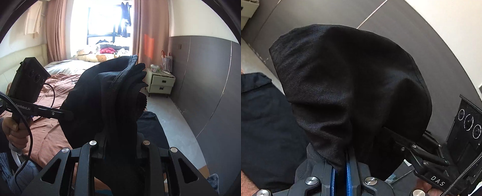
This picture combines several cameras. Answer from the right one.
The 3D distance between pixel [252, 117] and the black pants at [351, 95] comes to 274 mm.
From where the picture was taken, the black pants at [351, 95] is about 101 mm away.
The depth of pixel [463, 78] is 994 mm.
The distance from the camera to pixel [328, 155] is 92 mm.
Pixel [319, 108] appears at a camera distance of 97 mm.
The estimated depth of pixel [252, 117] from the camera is 263 mm.
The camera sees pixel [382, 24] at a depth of 965 mm.
